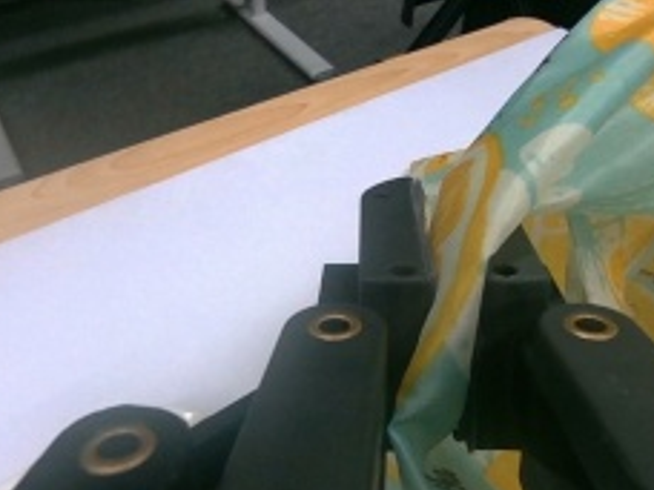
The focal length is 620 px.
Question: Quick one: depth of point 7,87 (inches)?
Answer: 62.9 inches

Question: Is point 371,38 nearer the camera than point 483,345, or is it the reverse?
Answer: point 483,345

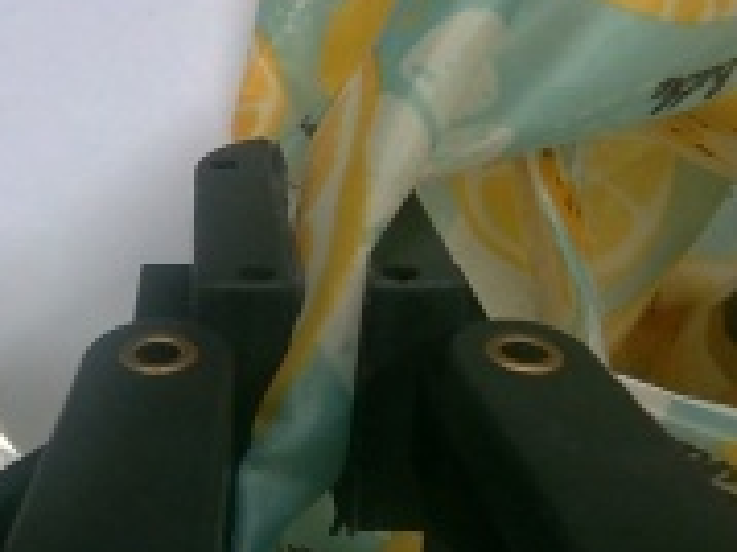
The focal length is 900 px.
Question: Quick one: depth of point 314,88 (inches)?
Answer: 7.8 inches

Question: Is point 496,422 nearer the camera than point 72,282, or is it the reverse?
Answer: point 496,422

